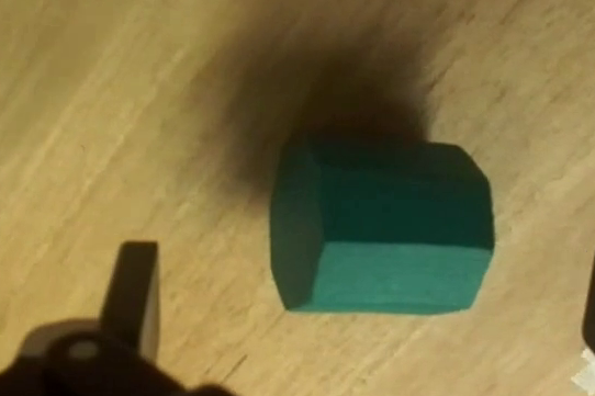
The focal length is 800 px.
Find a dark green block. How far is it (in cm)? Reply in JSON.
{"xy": [394, 261], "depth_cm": 16.3}
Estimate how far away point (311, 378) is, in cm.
23.0
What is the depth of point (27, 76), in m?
0.170
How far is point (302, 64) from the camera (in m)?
0.178
